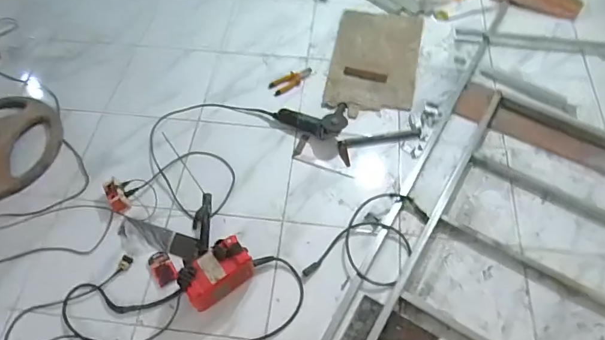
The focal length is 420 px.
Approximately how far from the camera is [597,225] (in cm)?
156.3

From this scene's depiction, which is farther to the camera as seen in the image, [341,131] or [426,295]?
[341,131]

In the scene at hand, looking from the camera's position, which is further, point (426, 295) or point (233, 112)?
point (233, 112)

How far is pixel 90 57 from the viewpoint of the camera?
2130mm

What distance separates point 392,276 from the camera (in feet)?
4.647

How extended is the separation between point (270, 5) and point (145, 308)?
172.1 centimetres

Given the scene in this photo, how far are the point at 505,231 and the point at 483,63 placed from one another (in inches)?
34.54

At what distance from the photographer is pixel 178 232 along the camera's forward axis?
1508 millimetres

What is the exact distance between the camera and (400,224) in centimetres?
154.0

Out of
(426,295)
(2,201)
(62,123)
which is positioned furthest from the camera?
(62,123)

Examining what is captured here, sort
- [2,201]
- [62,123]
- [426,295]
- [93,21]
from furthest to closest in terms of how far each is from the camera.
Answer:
[93,21] > [62,123] > [2,201] > [426,295]

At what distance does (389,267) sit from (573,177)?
905 millimetres

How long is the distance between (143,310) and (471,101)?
5.067 ft

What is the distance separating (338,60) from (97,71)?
46.29 inches

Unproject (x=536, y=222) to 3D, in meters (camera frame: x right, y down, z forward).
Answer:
(0.863, 0.195, 1.575)

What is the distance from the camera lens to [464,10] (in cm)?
227.8

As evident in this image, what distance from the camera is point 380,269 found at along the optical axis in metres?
1.425

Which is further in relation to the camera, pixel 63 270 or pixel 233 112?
pixel 233 112

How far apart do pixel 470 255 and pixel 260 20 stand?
5.232ft

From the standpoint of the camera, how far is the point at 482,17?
2.184 m

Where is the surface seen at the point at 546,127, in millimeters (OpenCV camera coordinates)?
(1019, -178, 1796)

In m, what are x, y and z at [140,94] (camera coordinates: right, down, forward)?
(-0.749, -0.349, 1.936)

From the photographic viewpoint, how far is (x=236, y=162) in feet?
5.559
